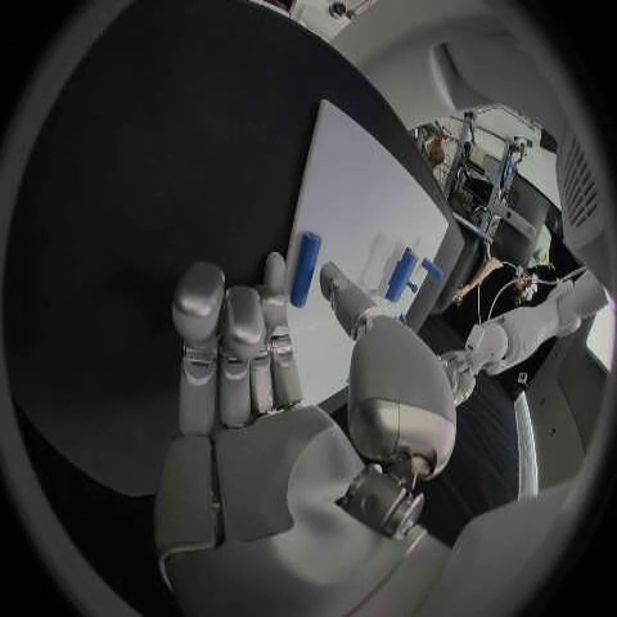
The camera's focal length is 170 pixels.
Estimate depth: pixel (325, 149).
10.2 cm
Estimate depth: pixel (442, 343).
186.6 cm
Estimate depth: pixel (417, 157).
15.0 cm
